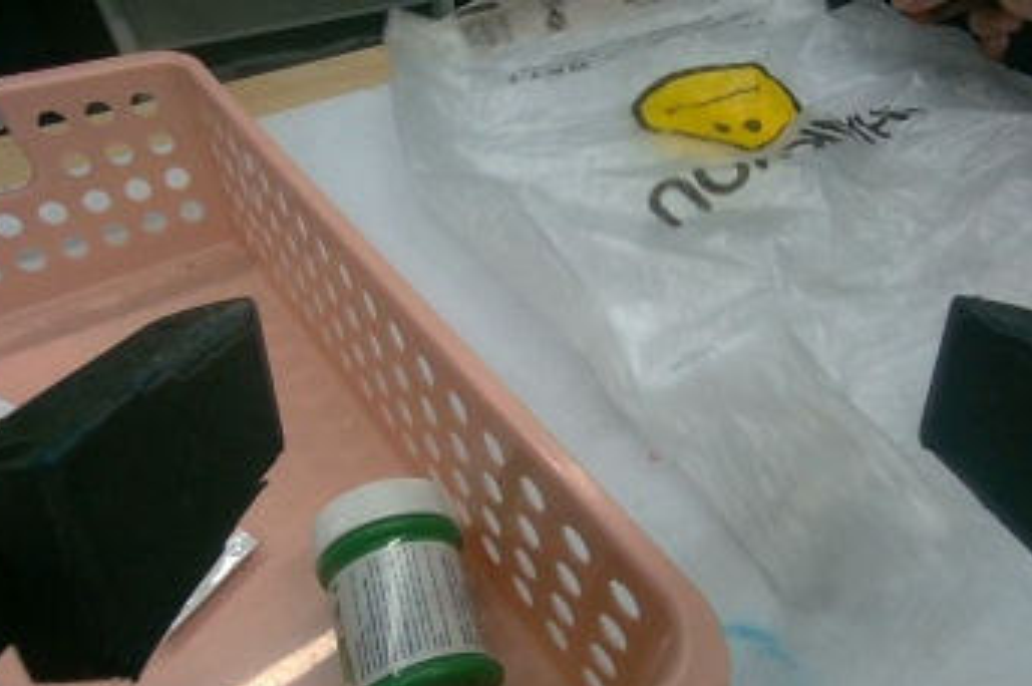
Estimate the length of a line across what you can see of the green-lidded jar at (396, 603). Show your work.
Actual size ≈ 3.2 cm
Endpoints: (336, 614), (469, 591)
Size in the image = √((469 - 336)² + (614 - 591)²) = 135 px
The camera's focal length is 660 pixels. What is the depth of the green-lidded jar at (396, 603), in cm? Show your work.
Distance = focal length · actual size / size in the image = 660 · 3.2 / 135 = 15.6 cm
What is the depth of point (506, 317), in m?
0.28
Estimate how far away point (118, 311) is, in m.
0.27
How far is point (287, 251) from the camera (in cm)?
23.1
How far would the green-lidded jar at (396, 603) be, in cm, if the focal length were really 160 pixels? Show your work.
Distance = focal length · actual size / size in the image = 160 · 3.2 / 135 = 3.8 cm
